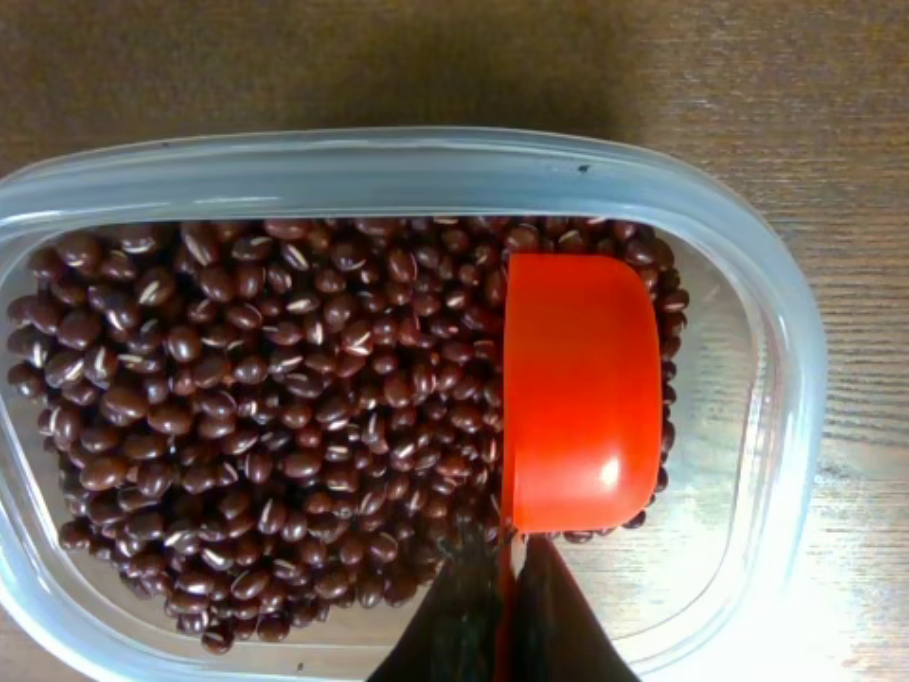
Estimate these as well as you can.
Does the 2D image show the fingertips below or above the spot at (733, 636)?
above
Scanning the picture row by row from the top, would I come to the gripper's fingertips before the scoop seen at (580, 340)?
no
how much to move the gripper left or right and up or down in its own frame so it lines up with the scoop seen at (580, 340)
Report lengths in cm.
1.2 right / 2.6 up
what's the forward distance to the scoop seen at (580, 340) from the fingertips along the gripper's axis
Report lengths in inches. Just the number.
1.0
